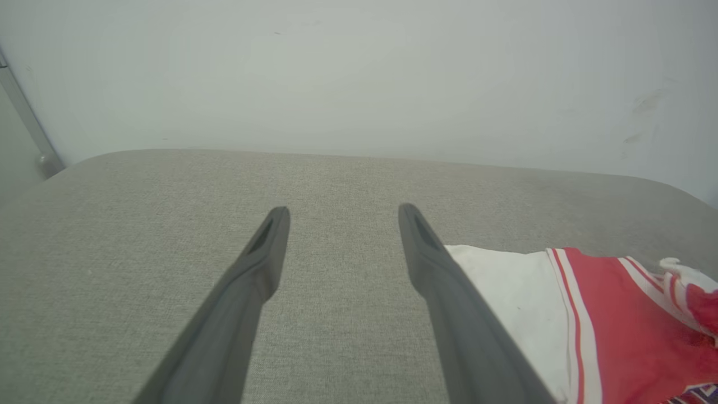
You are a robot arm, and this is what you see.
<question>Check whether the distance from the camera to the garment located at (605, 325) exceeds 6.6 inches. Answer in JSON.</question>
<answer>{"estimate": true}</answer>
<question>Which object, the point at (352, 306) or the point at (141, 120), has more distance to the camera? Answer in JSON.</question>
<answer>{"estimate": "point at (141, 120)"}</answer>
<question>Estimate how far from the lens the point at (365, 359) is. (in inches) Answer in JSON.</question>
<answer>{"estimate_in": 7.6}</answer>
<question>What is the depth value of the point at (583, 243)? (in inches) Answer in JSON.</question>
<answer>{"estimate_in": 12.1}</answer>
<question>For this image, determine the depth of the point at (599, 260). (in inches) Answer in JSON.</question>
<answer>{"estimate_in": 11.0}</answer>
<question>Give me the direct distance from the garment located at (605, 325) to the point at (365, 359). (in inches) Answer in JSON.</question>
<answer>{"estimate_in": 8.0}</answer>
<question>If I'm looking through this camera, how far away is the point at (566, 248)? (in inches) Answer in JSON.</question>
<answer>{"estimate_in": 11.6}</answer>
